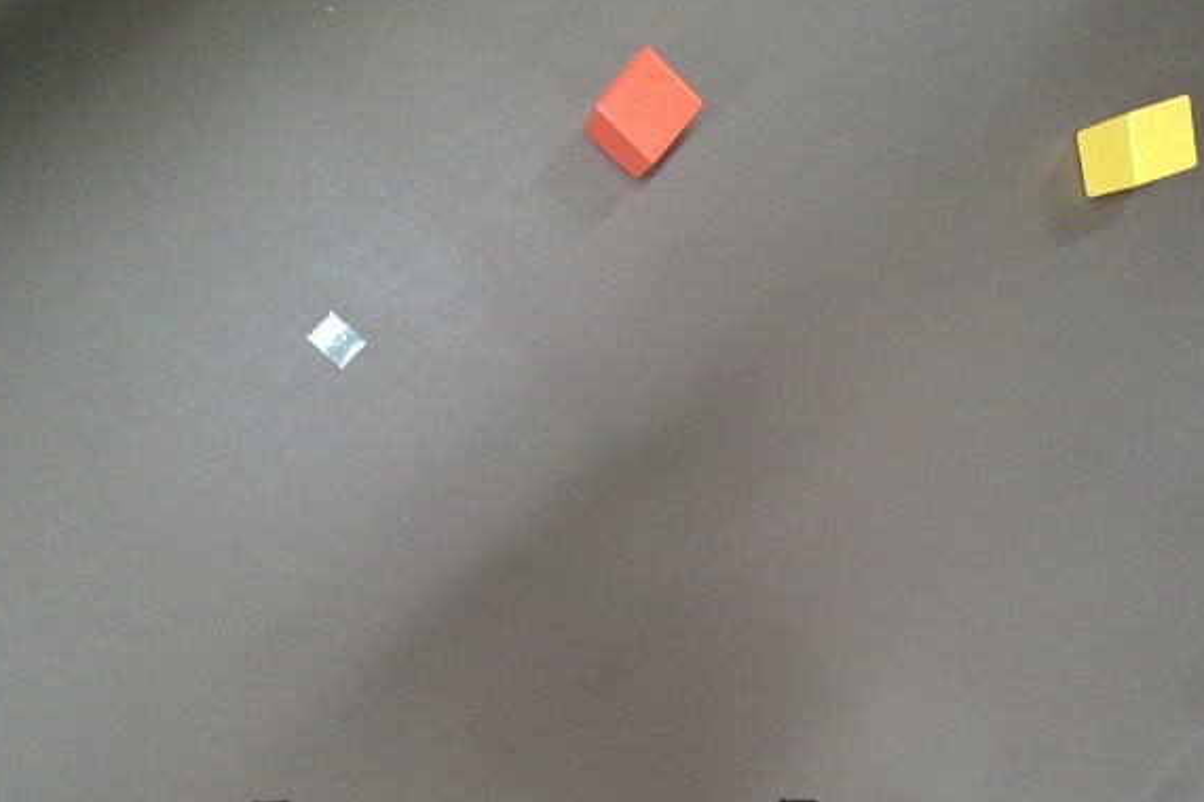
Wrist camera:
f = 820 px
### Tell me the width of the orange cube at <645, 110> in the real world.
a. 2 cm b. 11 cm c. 6 cm d. 4 cm
c

